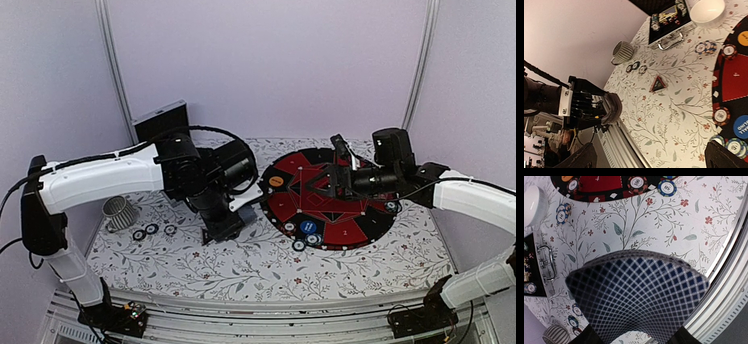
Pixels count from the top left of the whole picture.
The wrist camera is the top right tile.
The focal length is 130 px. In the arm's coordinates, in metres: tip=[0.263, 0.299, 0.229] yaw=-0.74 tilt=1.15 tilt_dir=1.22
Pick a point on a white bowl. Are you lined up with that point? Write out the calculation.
White bowl: pixel (707, 9)
Where the gripper would land if lowered vertically: (718, 147)
Error right in the image ≈ 0.099 m, ignoring height (the point only appears left of the landing spot because of the viewpoint)
Error up in the image ≈ 0.375 m
Image right, in the arm's axes = (cos(yaw), sin(yaw)) = (cos(-0.74), sin(-0.74)) = (0.738, -0.674)
Image up, in the arm's axes = (-sin(yaw), cos(yaw)) = (0.674, 0.738)
Move = error right × image right + error up × image up = 0.099 × (0.738, -0.674) + 0.375 × (0.674, 0.738) = (0.326, 0.210) m
Target = tip + move = (0.263, 0.299) + (0.326, 0.210) = (0.589, 0.509) m
Distance to move = √(0.326² + 0.210²) = 0.388 m
Lined up (within 0.02 m)? 0.388 ≥ 0.02, so no
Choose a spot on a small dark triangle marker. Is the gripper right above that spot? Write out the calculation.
Small dark triangle marker: pixel (658, 84)
Where the gripper would land if lowered vertically: (718, 147)
Error right in the image ≈ -0.151 m
Error up in the image ≈ 0.221 m
Image right, in the arm's axes = (cos(yaw), sin(yaw)) = (cos(-0.74), sin(-0.74)) = (0.738, -0.674)
Image up, in the arm's axes = (-sin(yaw), cos(yaw)) = (0.674, 0.738)
Move = error right × image right + error up × image up = -0.151 × (0.738, -0.674) + 0.221 × (0.674, 0.738) = (0.038, 0.265) m
Target = tip + move = (0.263, 0.299) + (0.038, 0.265) = (0.301, 0.564) m
Distance to move = √(0.038² + 0.265²) = 0.268 m
Lined up (within 0.02 m)? 0.268 ≥ 0.02, so no
